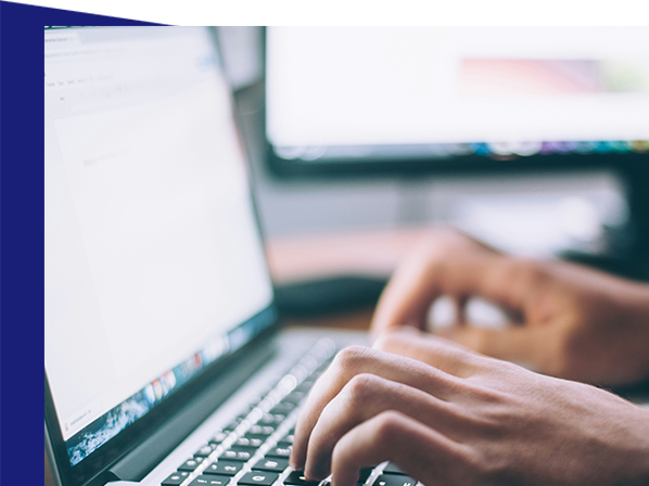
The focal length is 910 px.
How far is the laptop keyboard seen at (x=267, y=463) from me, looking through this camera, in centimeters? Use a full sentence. The range from the camera to the laptop keyboard seen at (x=267, y=463) is 43.0 centimeters.
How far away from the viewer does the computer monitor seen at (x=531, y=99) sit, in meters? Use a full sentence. The camera sees the computer monitor seen at (x=531, y=99) at a depth of 0.765 meters.
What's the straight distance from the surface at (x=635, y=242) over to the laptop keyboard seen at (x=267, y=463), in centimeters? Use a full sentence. The estimated distance from the laptop keyboard seen at (x=267, y=463) to the surface at (x=635, y=242) is 48.5 centimeters.
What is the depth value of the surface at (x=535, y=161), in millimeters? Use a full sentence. Measured from the camera, the surface at (x=535, y=161) is 787 millimeters away.
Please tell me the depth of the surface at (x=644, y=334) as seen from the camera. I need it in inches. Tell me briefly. The depth of the surface at (x=644, y=334) is 21.9 inches.
